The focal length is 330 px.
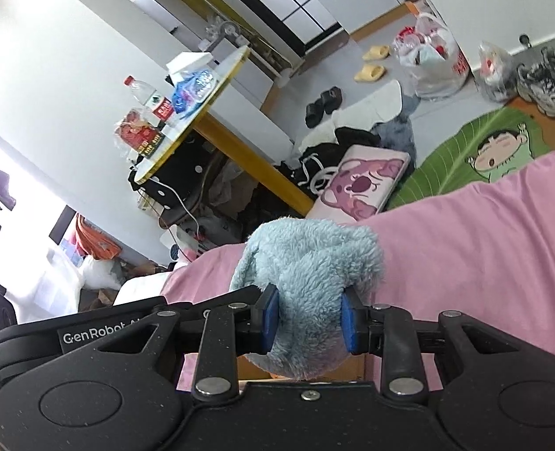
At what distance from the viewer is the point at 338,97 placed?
5.908 feet

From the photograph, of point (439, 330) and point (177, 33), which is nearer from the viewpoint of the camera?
point (439, 330)

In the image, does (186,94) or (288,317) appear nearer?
(288,317)

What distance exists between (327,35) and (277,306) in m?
3.116

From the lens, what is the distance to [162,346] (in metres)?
0.075

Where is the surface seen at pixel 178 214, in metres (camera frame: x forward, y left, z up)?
(1.496, 0.467, 0.051)

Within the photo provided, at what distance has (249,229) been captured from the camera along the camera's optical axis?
1471 mm

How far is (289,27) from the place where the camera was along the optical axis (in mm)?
2682

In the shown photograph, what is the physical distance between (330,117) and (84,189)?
1405 millimetres

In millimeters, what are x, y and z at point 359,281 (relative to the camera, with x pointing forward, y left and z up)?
(133, -34, -24)

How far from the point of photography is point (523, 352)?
57 mm

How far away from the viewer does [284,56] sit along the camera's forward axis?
283.3cm

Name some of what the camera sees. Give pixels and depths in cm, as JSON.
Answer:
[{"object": "yellow-legged round table", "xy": [209, 98], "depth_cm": 77.4}]

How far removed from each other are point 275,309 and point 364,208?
0.996 meters

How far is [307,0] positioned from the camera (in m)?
2.391

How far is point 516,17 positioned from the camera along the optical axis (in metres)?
0.764

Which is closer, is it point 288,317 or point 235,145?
point 288,317

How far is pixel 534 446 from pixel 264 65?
3134 millimetres
